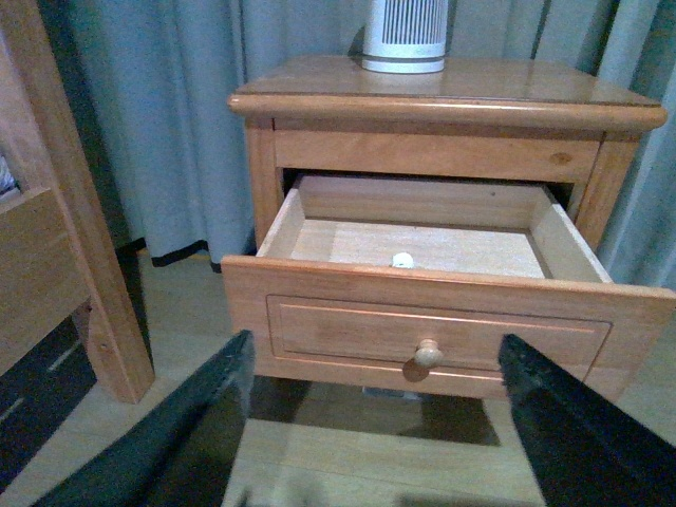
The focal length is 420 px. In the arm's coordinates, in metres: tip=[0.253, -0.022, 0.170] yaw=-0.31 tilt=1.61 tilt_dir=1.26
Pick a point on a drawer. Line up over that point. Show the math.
Drawer: at (349, 318)
Spot straight below the gripper: below the picture
Gap right in the picture ~ 0.005 m
Gap up in the picture ~ 0.230 m
Picture right, in the arm's axes = (cos(yaw), sin(yaw)) = (cos(-0.31), sin(-0.31)) = (0.952, -0.305)
Picture up, in the arm's axes = (-sin(yaw), cos(yaw)) = (0.305, 0.952)
Move = gap right * picture right + gap up * picture up = 0.005 * (0.952, -0.305) + 0.230 * (0.305, 0.952) = (0.075, 0.217) m
Target = tip + move = (0.253, -0.022) + (0.075, 0.217) = (0.328, 0.195) m
Distance to move = sqrt(0.075**2 + 0.217**2) = 0.230 m
Lined up to begin with (within 0.02 m)? 0.230 >= 0.02, so no
